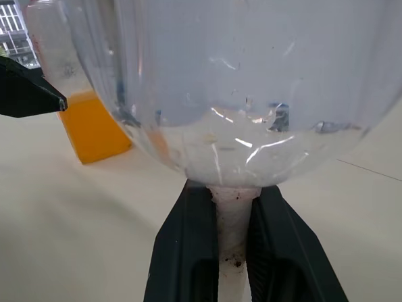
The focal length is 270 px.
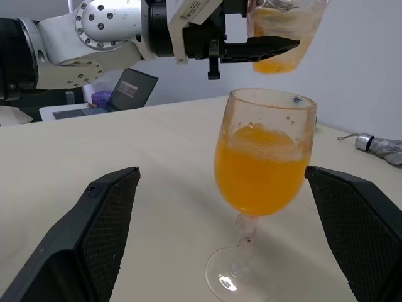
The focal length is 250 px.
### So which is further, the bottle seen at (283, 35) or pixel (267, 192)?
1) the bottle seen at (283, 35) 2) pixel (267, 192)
1) the bottle seen at (283, 35)

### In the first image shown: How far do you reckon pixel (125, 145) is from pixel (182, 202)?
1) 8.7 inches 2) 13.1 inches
1) 8.7 inches

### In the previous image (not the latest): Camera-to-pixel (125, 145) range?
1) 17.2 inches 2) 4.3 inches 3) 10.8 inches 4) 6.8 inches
3) 10.8 inches

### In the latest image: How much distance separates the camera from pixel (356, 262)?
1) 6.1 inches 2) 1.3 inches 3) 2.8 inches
3) 2.8 inches

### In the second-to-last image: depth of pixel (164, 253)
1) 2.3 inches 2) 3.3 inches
1) 2.3 inches

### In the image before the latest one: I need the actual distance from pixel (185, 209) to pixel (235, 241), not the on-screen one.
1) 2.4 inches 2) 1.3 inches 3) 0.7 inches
3) 0.7 inches

